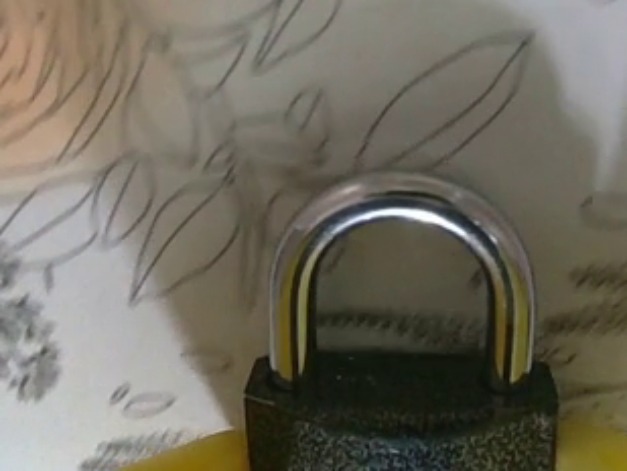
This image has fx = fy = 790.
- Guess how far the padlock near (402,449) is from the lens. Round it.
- 3 inches
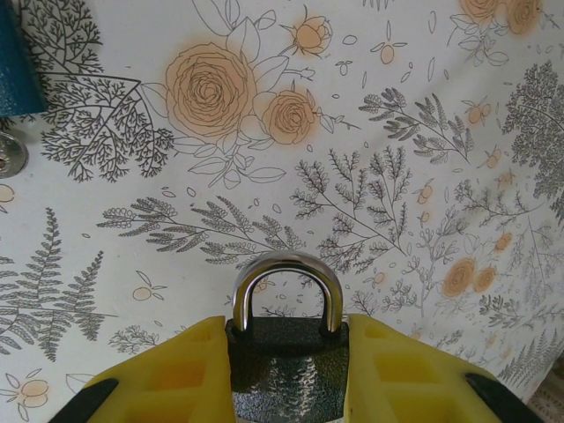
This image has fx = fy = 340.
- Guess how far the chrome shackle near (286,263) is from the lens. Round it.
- 3 inches
